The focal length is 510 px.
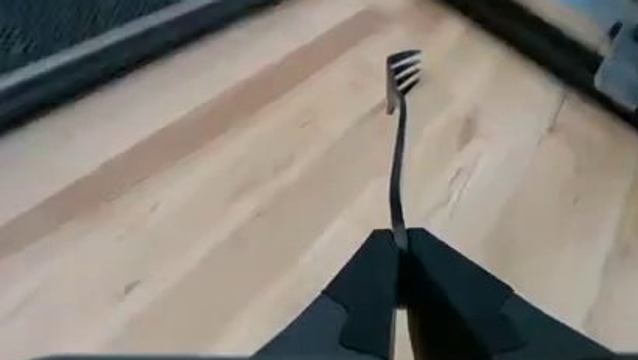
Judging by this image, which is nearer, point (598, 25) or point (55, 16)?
point (598, 25)

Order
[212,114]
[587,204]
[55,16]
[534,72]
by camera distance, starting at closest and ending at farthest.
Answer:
[212,114], [587,204], [534,72], [55,16]

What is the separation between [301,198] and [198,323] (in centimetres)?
10.7

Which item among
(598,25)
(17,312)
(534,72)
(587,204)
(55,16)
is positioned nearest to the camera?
(17,312)

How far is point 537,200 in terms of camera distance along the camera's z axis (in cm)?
40.5

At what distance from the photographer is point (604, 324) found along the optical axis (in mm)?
346

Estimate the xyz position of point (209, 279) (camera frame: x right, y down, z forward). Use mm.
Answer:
(-62, 57, 295)

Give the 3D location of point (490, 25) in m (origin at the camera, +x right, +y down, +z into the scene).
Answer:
(0.191, -0.171, 0.541)

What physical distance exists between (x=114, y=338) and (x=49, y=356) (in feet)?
0.095

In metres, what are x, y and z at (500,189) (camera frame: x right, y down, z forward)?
(0.147, 0.008, 0.401)

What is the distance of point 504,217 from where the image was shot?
384mm

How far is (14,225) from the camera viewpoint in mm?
286

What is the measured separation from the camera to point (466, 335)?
62 millimetres

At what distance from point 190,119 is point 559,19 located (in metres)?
0.461

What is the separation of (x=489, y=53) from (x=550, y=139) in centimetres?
11.9

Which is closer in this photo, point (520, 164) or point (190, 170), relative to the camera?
point (190, 170)

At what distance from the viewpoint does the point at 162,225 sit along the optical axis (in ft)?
1.014

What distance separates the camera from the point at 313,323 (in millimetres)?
65

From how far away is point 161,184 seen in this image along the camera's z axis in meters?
0.325

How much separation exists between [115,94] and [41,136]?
0.057 m

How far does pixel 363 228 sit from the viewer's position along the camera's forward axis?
34.4cm

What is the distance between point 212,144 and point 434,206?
167 millimetres

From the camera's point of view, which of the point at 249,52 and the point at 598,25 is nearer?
the point at 249,52
